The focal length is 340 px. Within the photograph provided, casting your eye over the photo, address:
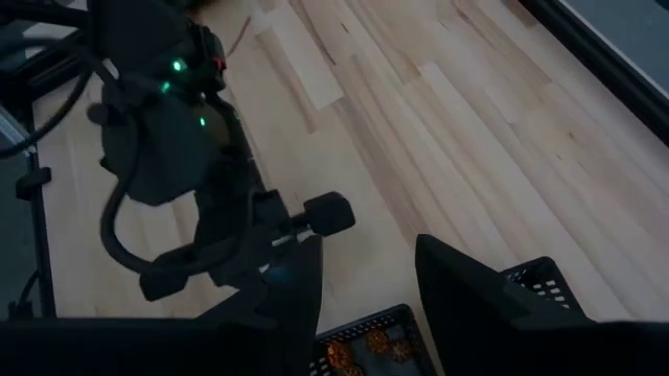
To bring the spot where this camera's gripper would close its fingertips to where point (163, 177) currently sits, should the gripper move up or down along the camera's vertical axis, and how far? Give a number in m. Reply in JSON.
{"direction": "up", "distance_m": 0.026}

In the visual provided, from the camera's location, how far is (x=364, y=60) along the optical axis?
457 mm

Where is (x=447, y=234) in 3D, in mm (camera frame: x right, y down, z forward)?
(118, 48, 360)

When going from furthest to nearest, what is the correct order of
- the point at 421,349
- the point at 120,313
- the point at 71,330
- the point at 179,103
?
1. the point at 120,313
2. the point at 421,349
3. the point at 179,103
4. the point at 71,330

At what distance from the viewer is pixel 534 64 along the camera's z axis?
40.1 centimetres

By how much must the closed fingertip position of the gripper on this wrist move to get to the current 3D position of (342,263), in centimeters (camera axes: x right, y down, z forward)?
(-0.4, 6.4, 26.6)

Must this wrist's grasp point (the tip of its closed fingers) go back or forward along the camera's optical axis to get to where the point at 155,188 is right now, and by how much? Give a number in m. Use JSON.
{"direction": "forward", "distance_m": 0.095}

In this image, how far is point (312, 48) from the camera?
48.4 centimetres

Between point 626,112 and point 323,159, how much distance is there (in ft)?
1.105

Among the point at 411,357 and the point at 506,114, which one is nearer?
the point at 411,357

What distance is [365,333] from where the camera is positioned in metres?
0.337

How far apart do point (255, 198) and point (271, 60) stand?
31.6cm

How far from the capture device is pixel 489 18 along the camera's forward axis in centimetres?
43.5

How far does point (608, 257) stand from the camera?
32.1 cm

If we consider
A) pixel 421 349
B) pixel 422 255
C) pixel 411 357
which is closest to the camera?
pixel 422 255

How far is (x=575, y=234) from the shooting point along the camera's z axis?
1.095ft

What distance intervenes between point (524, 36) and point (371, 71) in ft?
0.630

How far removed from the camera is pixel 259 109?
0.469m

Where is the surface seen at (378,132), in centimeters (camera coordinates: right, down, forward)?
(5.2, -7.0, 41.7)

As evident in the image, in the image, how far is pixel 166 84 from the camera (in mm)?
209

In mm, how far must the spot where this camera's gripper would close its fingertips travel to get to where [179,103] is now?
157

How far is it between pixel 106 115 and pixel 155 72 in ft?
0.131

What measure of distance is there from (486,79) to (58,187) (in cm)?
62.4

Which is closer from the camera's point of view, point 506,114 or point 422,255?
point 422,255

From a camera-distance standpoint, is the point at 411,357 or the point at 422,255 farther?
the point at 411,357

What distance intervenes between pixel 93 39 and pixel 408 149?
1.011 ft

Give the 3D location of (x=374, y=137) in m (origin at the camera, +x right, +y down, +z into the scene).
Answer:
(0.047, -0.064, 0.416)
